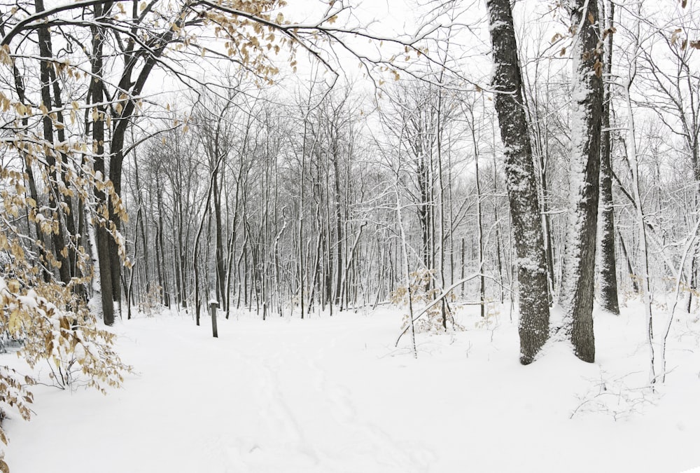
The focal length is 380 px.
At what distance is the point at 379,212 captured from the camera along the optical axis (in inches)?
898

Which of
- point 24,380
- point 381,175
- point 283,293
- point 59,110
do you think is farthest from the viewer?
point 283,293

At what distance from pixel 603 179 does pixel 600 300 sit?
2627 mm

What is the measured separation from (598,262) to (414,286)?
14.8 ft

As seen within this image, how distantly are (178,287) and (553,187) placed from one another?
23.2 meters

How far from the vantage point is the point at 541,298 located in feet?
14.9

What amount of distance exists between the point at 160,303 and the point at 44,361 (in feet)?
53.6

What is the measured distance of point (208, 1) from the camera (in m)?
2.73

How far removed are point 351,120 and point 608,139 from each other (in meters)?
11.8

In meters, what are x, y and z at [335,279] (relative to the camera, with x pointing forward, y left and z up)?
(25.34, 0.96, -2.86)

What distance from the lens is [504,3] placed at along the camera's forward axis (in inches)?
186

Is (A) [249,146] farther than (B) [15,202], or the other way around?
(A) [249,146]

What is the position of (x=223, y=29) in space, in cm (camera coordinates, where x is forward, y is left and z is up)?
(346, 116, 189)

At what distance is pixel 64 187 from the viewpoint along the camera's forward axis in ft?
10.2

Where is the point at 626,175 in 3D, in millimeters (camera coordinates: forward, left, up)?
(15797, -11567, 2544)

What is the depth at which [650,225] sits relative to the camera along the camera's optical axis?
6.47 meters

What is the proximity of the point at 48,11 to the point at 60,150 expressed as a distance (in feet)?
3.78

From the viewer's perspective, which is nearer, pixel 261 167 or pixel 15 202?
pixel 15 202

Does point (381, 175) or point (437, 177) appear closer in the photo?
point (437, 177)

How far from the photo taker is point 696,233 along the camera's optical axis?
3611mm

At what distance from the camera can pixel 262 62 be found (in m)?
3.75

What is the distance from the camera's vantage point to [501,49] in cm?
471

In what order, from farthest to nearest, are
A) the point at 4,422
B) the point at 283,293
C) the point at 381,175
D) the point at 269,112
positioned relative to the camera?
the point at 283,293 > the point at 381,175 > the point at 269,112 > the point at 4,422
